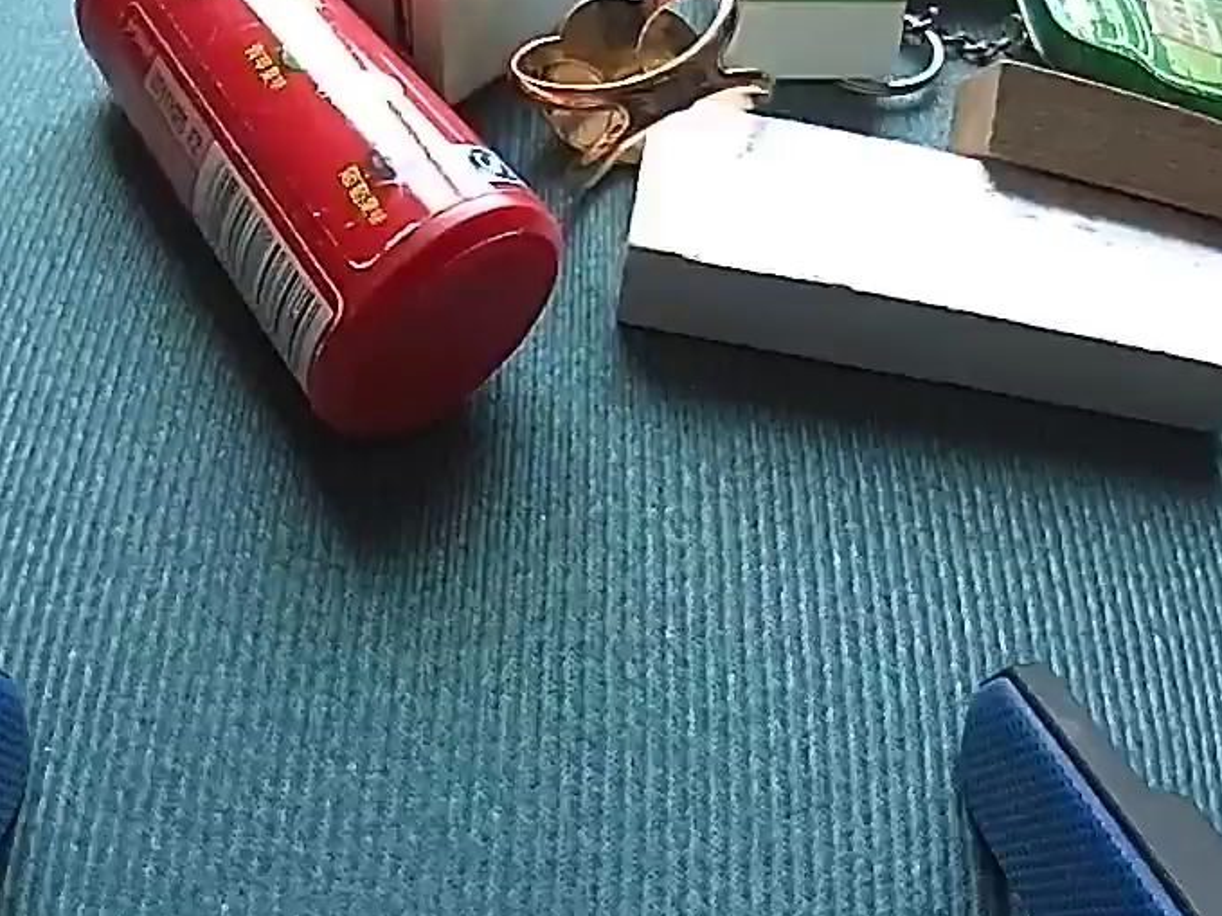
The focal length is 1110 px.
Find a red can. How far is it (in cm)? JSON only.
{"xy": [317, 153], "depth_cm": 12.0}
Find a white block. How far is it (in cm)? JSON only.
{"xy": [940, 261], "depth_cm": 13.0}
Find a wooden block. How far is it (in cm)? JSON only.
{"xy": [1145, 150], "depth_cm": 13.4}
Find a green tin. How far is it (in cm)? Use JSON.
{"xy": [1188, 51], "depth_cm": 15.6}
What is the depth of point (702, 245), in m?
0.131
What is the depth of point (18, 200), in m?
0.157
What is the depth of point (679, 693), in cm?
11.2
